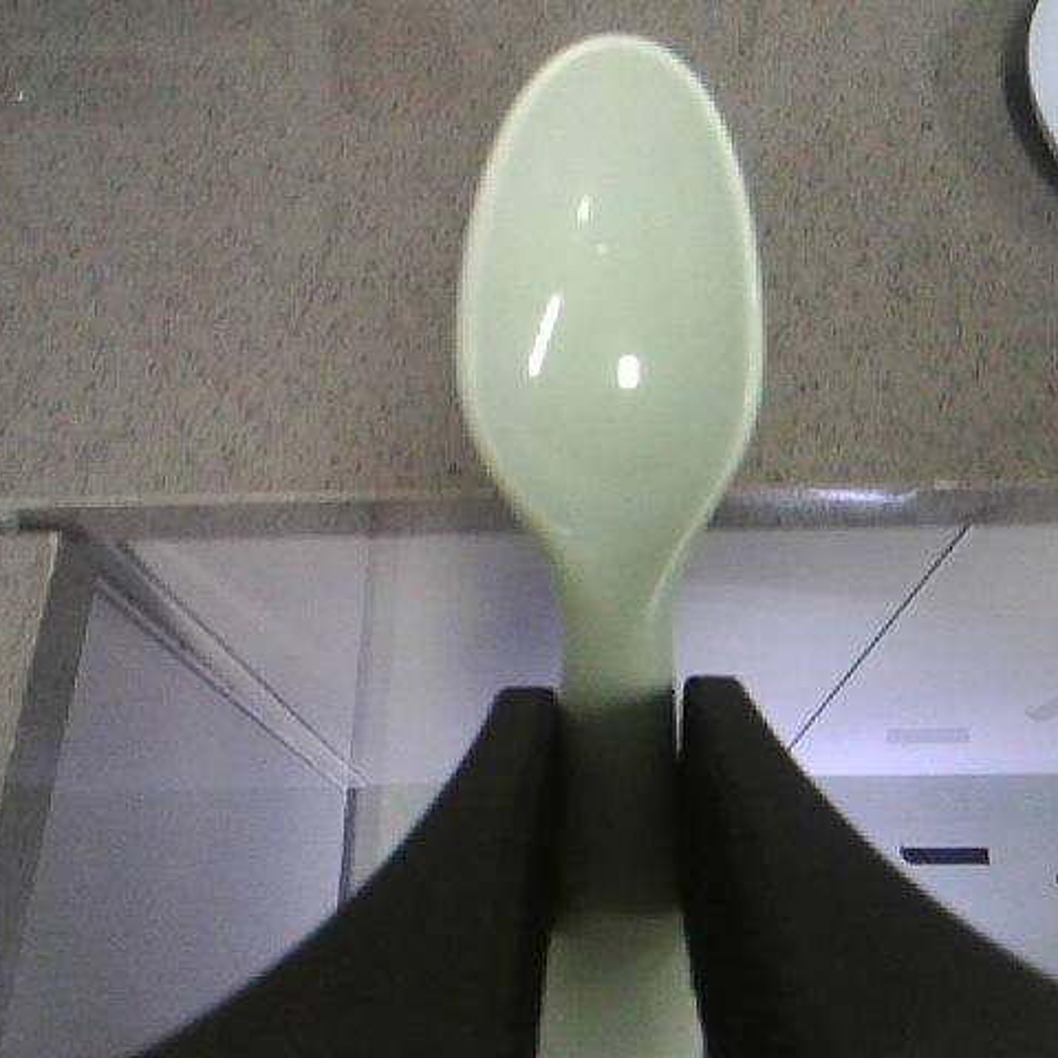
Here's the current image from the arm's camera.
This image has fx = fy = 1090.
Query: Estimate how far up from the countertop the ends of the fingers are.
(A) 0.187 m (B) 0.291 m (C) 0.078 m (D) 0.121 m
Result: (B)
